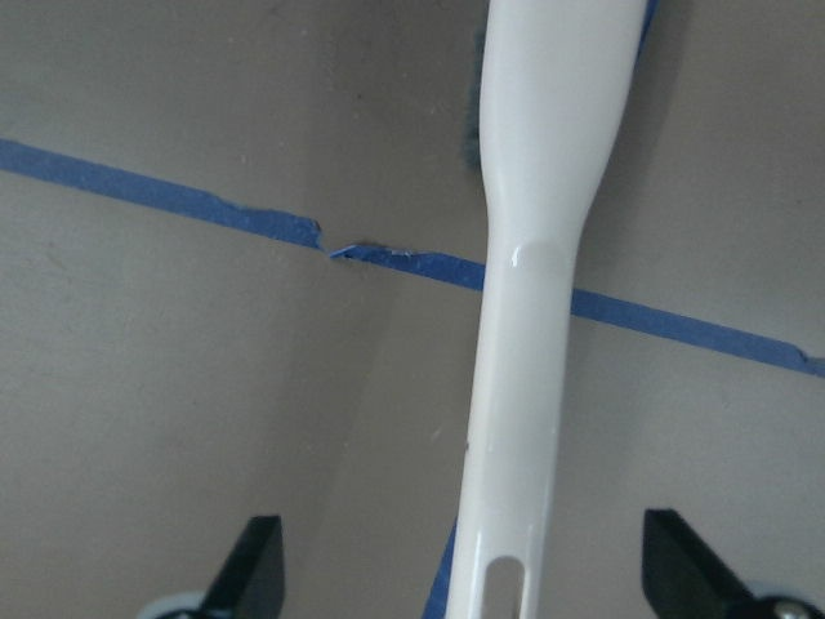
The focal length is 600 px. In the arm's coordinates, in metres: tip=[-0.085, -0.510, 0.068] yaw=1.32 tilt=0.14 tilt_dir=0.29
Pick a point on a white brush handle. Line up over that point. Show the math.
White brush handle: pixel (560, 57)
Where the gripper would land: (434, 420)
Offset right in the picture: about 0.030 m
Offset up in the picture: about 0.121 m
Picture right, in the arm's axes = (cos(yaw), sin(yaw)) = (cos(1.32), sin(1.32)) = (0.248, 0.969)
Picture up, in the arm's axes = (-sin(yaw), cos(yaw)) = (-0.969, 0.248)
Move = offset right * picture right + offset up * picture up = 0.030 * (0.248, 0.969) + 0.121 * (-0.969, 0.248) = (-0.110, 0.059) m
Target = tip + move = (-0.085, -0.510) + (-0.110, 0.059) = (-0.195, -0.451) m
Distance to move = sqrt((-0.110)^2 + 0.059^2) = 0.125 m
Lined up already (within 0.02 m)? 0.125 >= 0.02, so no
